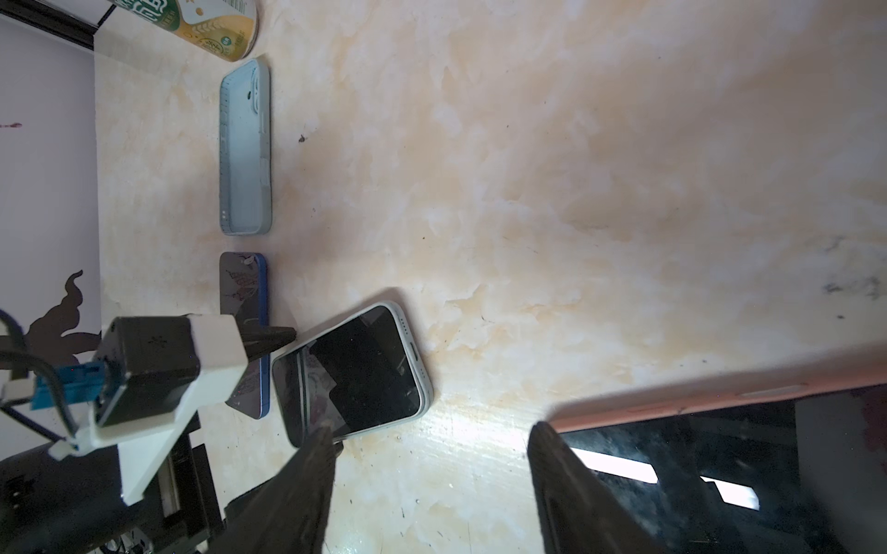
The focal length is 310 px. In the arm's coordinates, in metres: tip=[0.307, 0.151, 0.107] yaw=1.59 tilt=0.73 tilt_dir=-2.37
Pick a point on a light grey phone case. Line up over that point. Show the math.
Light grey phone case: pixel (245, 91)
Where the gripper would land: (514, 365)
Error right in the picture ~ -0.259 m
Error up in the picture ~ 0.218 m
Picture right, in the arm's axes = (cos(yaw), sin(yaw)) = (cos(1.59), sin(1.59)) = (-0.019, 1.000)
Picture up, in the arm's axes = (-sin(yaw), cos(yaw)) = (-1.000, -0.019)
Move = error right * picture right + error up * picture up = -0.259 * (-0.019, 1.000) + 0.218 * (-1.000, -0.019) = (-0.213, -0.263) m
Target = tip + move = (0.307, 0.151) + (-0.213, -0.263) = (0.094, -0.112) m
Distance to move = sqrt((-0.213)**2 + (-0.263)**2) = 0.338 m
Lined up before moving (within 0.02 m)? 0.338 >= 0.02, so no
